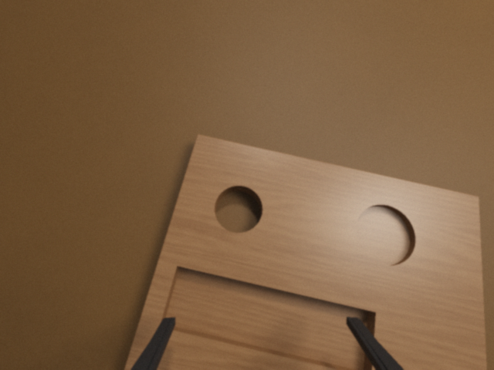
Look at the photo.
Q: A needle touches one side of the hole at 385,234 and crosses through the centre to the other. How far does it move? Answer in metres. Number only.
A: 0.040
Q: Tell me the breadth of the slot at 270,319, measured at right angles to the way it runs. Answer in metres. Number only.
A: 0.035
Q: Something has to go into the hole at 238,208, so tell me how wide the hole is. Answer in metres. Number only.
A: 0.032
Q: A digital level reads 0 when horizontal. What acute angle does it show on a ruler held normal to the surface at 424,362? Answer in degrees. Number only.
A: 90
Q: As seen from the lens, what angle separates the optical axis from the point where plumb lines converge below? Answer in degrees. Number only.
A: 17
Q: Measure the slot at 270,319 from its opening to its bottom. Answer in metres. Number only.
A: 0.010
